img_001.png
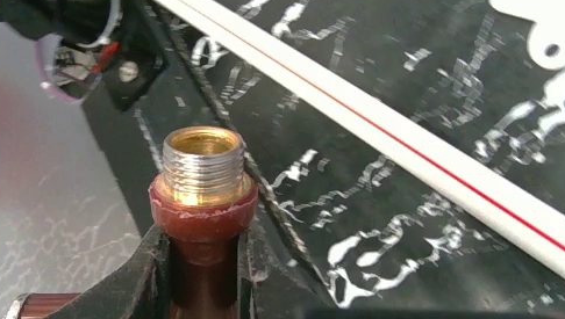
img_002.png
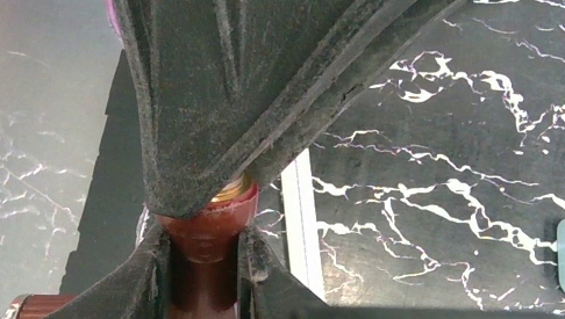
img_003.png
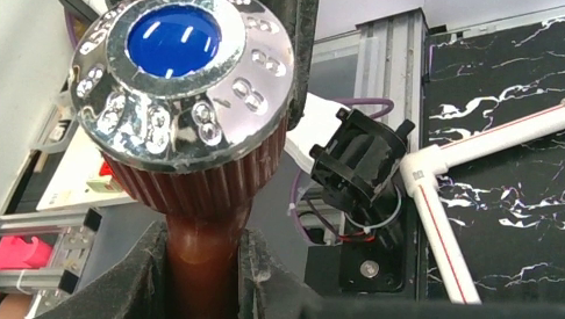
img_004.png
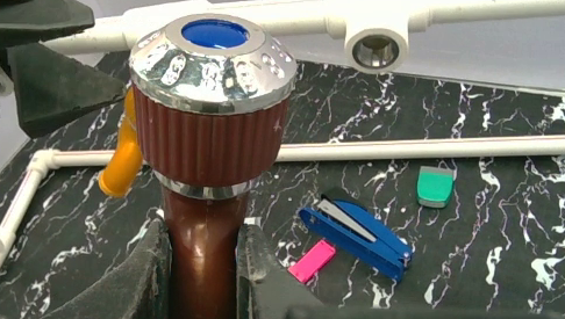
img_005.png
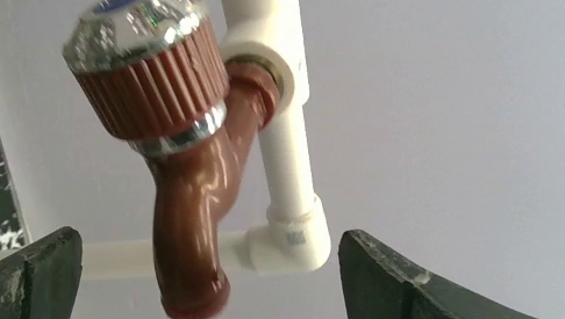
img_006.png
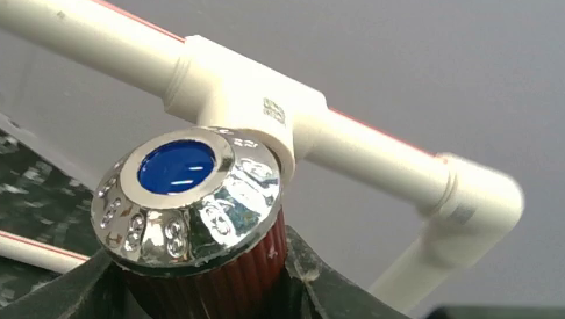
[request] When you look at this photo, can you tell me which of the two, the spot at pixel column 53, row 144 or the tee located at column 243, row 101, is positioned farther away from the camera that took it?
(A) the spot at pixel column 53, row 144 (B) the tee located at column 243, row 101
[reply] (A)
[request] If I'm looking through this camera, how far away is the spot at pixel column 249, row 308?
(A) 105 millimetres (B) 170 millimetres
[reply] (A)
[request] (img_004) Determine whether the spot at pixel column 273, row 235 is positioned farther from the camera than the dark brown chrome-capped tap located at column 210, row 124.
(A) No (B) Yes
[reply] (B)
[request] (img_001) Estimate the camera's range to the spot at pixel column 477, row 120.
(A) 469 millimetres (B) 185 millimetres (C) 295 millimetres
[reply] (C)
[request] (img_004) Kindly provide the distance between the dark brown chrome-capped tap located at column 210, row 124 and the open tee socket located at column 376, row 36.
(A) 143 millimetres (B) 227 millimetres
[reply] (B)
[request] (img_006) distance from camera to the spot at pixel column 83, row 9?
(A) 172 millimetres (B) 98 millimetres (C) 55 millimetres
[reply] (A)
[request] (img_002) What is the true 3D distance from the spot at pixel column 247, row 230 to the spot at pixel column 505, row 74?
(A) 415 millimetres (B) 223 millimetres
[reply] (A)
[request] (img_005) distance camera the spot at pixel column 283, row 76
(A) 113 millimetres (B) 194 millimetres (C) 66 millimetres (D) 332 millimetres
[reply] (B)
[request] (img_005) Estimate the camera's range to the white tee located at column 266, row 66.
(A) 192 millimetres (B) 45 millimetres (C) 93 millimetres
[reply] (A)
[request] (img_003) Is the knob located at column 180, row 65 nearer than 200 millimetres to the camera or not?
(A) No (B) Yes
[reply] (B)
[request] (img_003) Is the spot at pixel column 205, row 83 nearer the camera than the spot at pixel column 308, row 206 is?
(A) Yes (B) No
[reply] (A)
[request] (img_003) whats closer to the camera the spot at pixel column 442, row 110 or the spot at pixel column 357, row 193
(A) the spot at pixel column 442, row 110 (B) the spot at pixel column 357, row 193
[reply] (B)
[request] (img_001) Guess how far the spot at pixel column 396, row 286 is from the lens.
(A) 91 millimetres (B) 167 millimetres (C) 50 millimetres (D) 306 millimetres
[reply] (D)
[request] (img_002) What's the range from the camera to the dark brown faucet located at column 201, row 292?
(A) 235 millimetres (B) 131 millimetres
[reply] (B)
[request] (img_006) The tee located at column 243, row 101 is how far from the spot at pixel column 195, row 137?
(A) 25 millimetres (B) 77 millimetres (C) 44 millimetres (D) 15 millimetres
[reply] (B)
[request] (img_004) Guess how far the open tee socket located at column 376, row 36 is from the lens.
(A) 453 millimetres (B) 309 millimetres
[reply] (B)
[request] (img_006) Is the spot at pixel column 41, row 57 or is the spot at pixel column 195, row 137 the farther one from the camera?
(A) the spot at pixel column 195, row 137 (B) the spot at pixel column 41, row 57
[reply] (B)
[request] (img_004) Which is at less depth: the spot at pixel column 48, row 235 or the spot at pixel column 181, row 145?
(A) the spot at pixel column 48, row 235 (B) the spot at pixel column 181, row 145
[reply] (B)
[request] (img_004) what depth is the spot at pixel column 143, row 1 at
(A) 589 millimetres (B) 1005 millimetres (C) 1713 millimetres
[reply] (B)
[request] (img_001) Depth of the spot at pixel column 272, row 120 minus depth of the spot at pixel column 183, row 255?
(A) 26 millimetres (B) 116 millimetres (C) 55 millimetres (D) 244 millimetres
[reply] (D)
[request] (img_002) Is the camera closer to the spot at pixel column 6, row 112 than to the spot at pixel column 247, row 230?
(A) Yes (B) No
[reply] (B)
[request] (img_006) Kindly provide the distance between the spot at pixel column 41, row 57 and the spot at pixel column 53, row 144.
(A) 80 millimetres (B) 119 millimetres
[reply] (B)
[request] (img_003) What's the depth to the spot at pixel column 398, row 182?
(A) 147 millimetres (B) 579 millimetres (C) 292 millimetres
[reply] (B)
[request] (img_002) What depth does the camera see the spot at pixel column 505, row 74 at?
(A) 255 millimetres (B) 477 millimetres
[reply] (B)
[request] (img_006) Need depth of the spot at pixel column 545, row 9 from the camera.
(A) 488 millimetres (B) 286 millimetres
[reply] (A)
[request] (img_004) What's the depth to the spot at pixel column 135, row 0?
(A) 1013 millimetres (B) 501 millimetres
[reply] (A)
